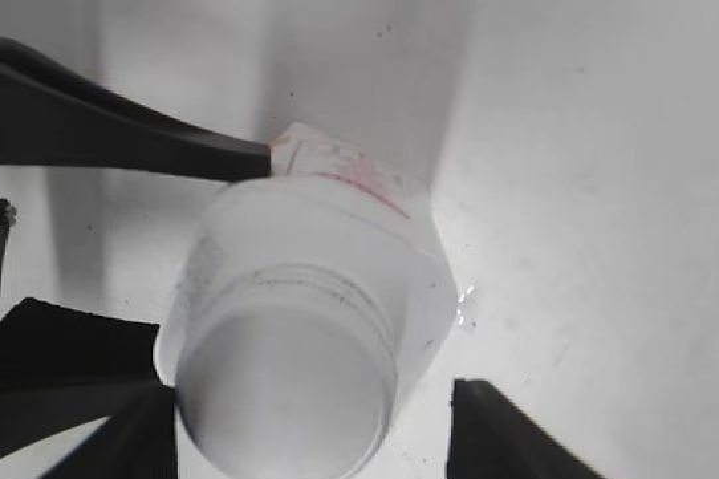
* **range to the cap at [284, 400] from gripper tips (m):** 0.017
